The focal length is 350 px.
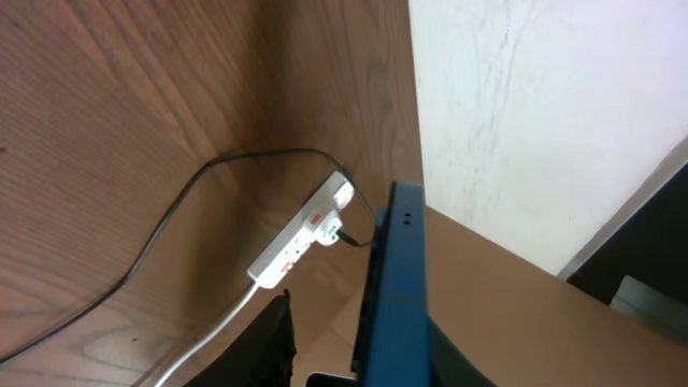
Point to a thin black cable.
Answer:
(170, 212)

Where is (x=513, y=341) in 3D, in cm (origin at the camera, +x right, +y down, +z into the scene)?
(35.2, 31.2, 73.4)

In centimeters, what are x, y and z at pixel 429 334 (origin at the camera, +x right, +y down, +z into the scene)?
(1.7, 3.0, 7.3)

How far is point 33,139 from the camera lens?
0.241 metres

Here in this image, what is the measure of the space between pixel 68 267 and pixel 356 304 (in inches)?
26.10

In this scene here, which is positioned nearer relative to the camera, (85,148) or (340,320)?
(85,148)

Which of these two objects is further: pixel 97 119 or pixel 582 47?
pixel 582 47

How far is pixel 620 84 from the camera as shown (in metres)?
0.377

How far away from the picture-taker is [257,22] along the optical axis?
0.325 meters

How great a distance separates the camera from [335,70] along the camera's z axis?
1.441 ft

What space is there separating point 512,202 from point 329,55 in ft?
1.550

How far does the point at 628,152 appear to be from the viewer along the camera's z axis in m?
0.433

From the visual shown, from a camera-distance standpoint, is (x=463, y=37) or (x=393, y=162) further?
(x=393, y=162)

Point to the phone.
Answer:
[397, 281]

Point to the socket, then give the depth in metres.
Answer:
(303, 239), 0.535 metres

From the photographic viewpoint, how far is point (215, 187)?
38.6 cm

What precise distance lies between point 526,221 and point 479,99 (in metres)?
0.306

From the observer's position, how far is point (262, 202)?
459 millimetres

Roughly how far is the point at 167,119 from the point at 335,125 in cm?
23.9

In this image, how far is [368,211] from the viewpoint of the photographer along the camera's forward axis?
2.350 feet
